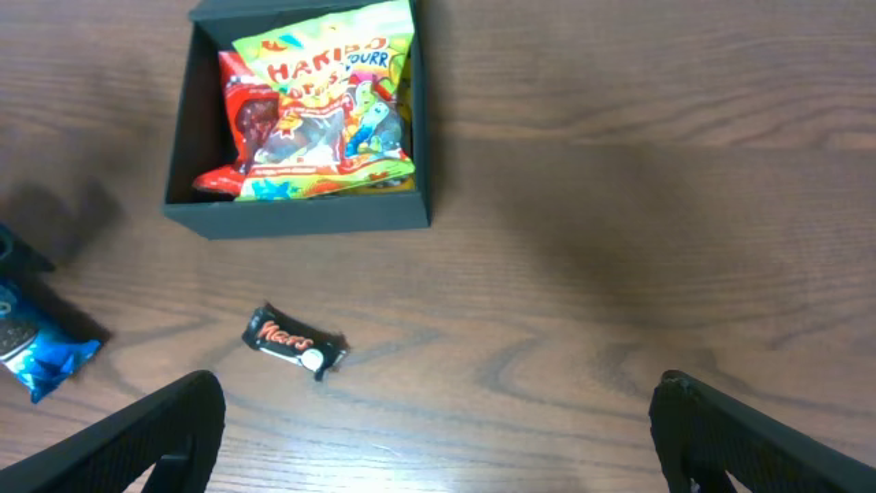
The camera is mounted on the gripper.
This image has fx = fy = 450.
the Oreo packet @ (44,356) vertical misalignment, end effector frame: 15 centimetres down
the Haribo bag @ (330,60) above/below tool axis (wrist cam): 6 centimetres up
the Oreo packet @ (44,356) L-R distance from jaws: 31 centimetres left
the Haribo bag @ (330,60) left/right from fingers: 8 centimetres left
